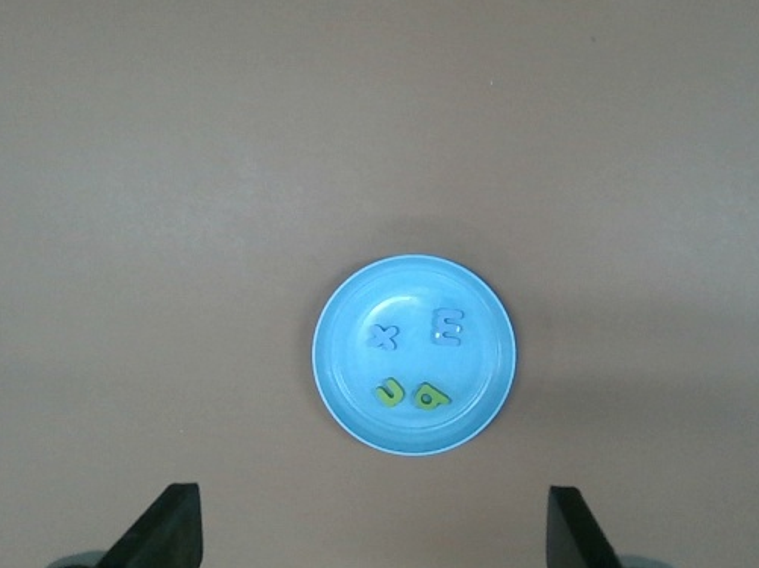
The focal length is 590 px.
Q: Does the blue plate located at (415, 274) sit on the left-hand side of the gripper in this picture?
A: No.
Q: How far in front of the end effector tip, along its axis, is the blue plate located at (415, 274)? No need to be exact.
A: 0.43 metres.
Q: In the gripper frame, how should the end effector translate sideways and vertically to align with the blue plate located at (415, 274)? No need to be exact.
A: Right: 0.01 metres, up: 0.05 metres.
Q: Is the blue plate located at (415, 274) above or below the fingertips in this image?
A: Above.
